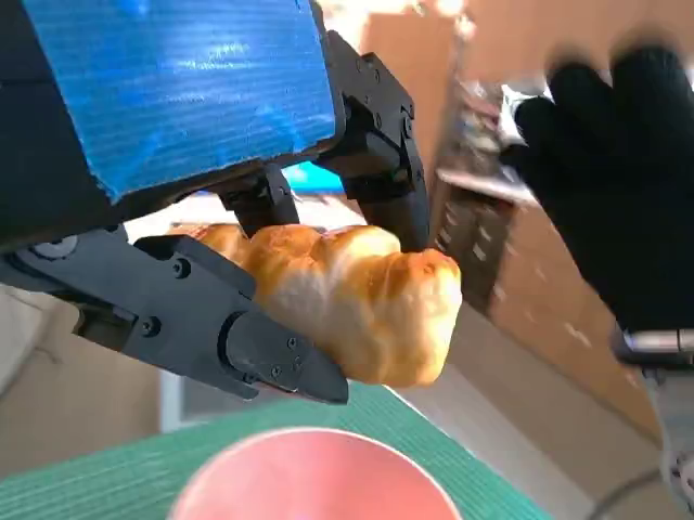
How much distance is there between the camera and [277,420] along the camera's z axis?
1.695ft

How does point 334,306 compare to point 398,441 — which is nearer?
point 334,306

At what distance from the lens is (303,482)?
0.362 metres

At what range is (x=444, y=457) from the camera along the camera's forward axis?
1.617 feet

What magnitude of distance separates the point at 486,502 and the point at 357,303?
407 mm

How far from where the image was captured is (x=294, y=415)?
1.738 ft

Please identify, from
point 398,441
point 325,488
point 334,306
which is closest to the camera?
point 334,306

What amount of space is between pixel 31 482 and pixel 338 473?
28.4cm

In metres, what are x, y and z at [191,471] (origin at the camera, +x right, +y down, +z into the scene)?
(-0.155, 0.211, 0.425)

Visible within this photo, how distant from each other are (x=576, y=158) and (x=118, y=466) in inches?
18.59

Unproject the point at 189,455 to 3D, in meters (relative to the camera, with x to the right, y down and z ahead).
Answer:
(-0.165, 0.204, 0.446)

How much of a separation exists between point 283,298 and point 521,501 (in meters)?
0.437

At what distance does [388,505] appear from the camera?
0.342m

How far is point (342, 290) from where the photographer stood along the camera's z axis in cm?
13.9

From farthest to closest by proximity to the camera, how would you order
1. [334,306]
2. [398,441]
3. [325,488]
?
[398,441] → [325,488] → [334,306]

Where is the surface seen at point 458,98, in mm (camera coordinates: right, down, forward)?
(796, -1166, 2996)

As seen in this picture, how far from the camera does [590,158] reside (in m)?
0.210

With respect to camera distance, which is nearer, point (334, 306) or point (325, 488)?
point (334, 306)

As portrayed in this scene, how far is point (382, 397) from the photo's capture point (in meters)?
0.592

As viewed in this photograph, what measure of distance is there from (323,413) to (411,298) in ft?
1.467

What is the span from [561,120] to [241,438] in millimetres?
443

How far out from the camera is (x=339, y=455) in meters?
0.364
